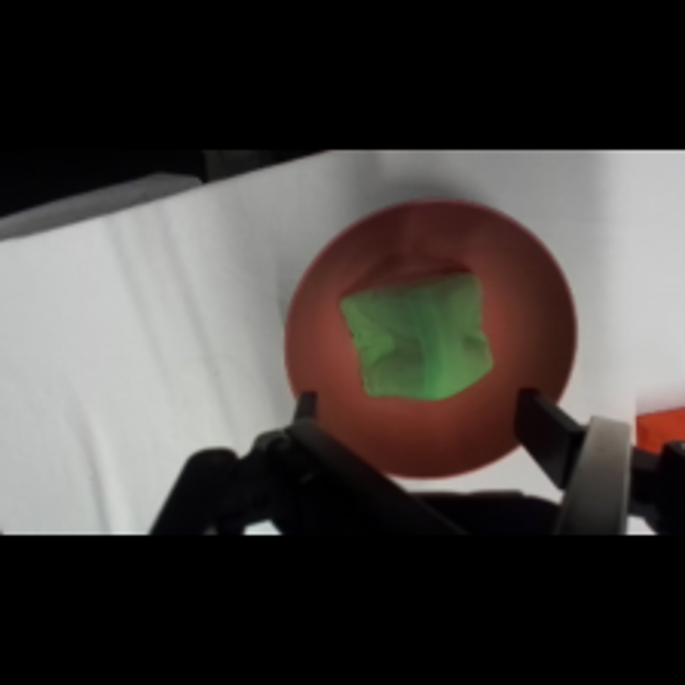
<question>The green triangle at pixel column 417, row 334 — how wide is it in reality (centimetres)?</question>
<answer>8.7 cm</answer>
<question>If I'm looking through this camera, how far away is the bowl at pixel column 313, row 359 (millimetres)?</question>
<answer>251 mm</answer>
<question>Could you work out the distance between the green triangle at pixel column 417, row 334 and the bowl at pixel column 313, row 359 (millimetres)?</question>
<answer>71 mm</answer>
